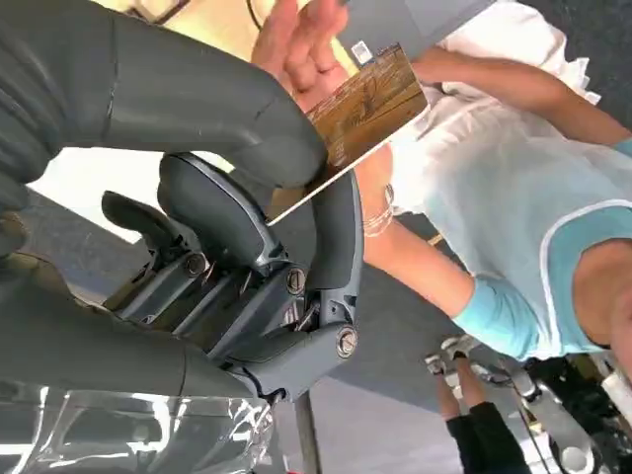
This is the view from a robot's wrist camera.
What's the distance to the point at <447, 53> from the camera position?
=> I'd say 28.8 inches.
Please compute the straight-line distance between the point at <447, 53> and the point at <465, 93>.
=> That's roughly 4.5 inches.
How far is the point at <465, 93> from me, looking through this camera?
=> 32.3 inches or so.
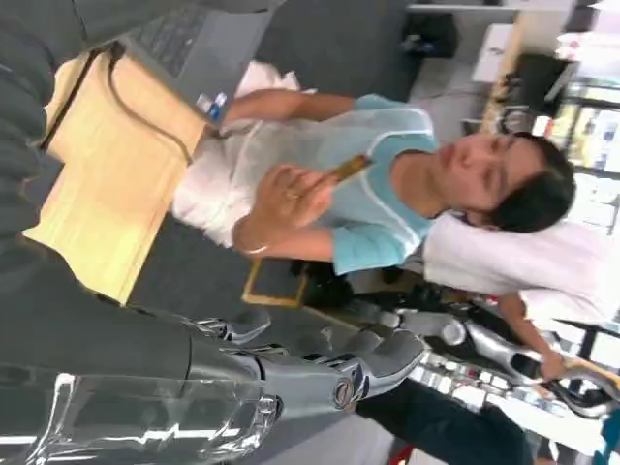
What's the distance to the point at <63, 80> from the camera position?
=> I'd say 18.1 inches.
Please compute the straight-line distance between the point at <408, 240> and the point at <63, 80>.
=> That's roughly 28.2 inches.
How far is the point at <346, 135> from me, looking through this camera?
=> 37.3 inches or so.
